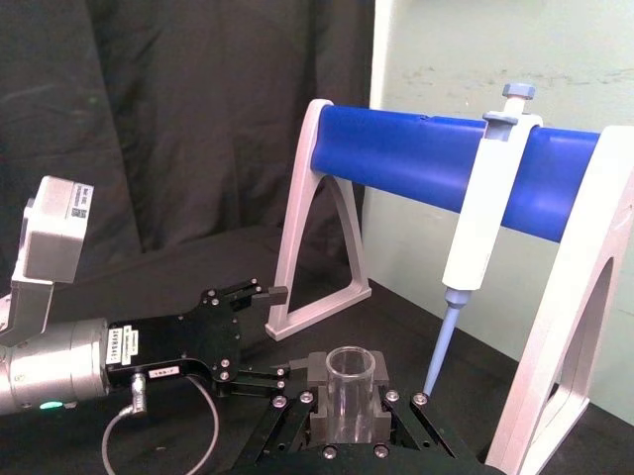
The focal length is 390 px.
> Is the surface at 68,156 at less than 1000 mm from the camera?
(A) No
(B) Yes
(B) Yes
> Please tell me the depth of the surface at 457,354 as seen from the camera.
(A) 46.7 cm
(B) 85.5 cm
(A) 46.7 cm
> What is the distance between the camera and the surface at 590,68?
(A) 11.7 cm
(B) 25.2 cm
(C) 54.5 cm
(C) 54.5 cm
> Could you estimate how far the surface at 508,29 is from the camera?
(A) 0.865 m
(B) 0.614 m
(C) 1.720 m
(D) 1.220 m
(B) 0.614 m
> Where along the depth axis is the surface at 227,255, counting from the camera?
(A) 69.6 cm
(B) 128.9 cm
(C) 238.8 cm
(A) 69.6 cm
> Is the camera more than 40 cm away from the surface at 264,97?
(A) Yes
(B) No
(A) Yes
